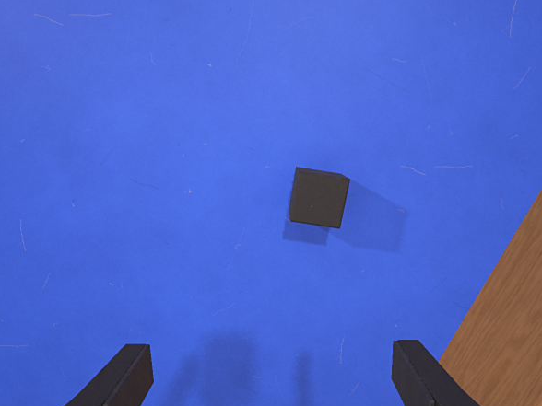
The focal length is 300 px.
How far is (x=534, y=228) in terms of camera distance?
60.2 centimetres

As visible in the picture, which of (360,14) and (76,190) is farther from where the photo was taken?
(76,190)

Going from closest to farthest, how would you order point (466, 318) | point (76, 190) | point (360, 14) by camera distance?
1. point (360, 14)
2. point (76, 190)
3. point (466, 318)

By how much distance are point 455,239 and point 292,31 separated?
8.03 inches

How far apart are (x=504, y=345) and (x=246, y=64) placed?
27.54 inches

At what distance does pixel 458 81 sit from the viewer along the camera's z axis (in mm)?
215

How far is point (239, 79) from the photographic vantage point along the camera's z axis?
22.0 cm

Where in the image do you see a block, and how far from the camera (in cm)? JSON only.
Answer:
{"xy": [318, 197], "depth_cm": 20.0}

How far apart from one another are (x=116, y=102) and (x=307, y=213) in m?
0.16

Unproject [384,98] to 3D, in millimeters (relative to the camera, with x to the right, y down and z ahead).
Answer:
(84, -77, 219)

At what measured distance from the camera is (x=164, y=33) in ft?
0.71

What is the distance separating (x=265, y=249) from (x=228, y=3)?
182mm

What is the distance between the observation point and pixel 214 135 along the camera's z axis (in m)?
0.23

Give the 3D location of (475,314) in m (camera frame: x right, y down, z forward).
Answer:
(0.461, 0.252, 0.662)

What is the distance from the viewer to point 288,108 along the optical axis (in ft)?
0.73

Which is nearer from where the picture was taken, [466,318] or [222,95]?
[222,95]

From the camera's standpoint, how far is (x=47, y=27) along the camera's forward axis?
21.8 cm

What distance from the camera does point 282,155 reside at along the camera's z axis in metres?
0.23
